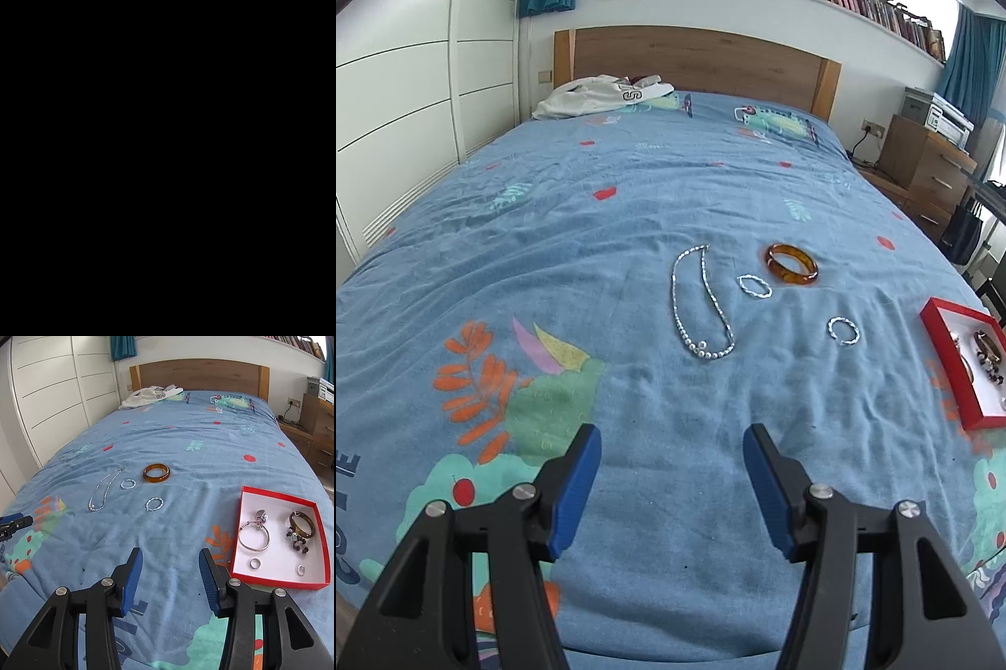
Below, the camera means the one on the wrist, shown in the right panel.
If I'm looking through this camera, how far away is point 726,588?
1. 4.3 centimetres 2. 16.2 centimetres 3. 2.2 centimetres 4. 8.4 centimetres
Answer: 2
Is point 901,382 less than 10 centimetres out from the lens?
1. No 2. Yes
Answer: 1
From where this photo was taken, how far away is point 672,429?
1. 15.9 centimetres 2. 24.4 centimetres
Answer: 2
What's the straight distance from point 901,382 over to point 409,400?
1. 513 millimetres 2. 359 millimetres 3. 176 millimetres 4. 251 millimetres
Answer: 1
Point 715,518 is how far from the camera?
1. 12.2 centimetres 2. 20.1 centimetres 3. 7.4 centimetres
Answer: 2
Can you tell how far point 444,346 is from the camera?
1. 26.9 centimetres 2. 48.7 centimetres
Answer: 1
